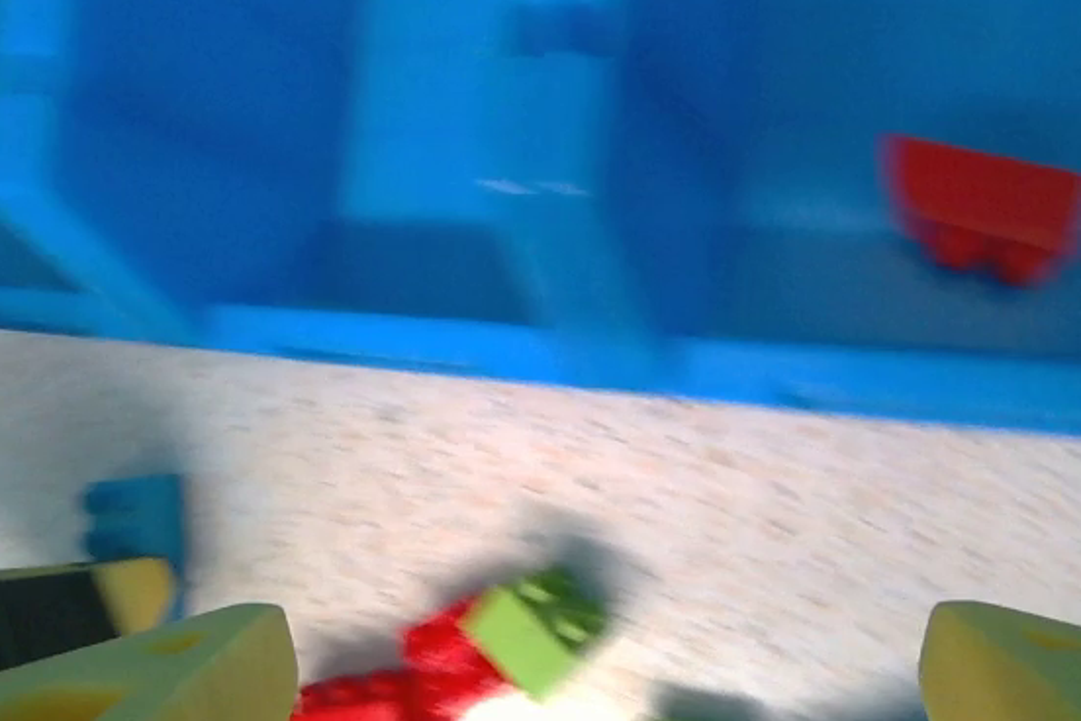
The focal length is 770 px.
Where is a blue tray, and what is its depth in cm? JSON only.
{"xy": [498, 128], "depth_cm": 14.4}
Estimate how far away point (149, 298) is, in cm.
23.0
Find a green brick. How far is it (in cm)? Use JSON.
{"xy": [533, 624], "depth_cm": 22.0}
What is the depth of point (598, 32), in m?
0.14
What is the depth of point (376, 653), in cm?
27.5
